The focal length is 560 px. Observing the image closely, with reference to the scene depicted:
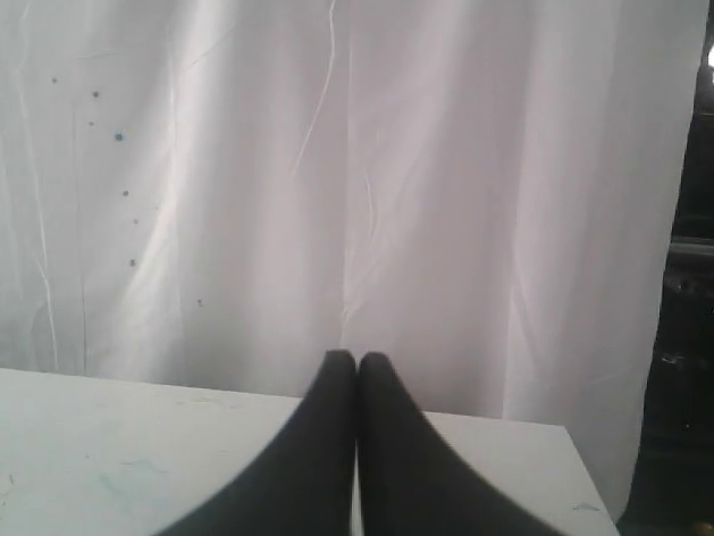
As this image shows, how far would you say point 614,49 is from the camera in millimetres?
660

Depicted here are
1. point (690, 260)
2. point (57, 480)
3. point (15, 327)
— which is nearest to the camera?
point (57, 480)

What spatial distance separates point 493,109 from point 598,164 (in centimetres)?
15.0

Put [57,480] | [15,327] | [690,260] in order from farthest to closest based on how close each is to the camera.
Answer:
[690,260]
[15,327]
[57,480]

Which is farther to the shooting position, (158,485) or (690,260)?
(690,260)

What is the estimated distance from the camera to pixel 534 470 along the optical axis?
0.694 metres

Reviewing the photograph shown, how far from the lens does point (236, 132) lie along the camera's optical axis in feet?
2.372

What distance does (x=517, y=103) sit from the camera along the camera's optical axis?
2.267 ft

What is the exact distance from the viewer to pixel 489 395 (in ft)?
2.721

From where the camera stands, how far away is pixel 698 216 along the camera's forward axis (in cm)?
136.1

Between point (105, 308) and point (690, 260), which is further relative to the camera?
point (690, 260)

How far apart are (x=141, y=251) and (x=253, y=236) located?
16.4 cm

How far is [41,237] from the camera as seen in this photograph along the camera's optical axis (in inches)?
31.30

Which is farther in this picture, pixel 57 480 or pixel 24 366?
pixel 24 366

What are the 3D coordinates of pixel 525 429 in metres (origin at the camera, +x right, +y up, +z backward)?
(0.227, -0.218, -0.773)

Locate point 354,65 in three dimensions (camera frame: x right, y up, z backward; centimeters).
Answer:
(-0.3, 25.3, -68.9)

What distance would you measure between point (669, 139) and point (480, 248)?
0.262 meters

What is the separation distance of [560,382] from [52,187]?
760 mm

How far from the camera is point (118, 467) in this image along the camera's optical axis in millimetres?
634

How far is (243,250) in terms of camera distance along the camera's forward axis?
777 mm

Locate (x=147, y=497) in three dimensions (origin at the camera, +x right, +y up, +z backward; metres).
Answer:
(-0.217, -0.237, -0.594)

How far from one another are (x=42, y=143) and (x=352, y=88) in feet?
1.398

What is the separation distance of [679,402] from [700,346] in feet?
0.793
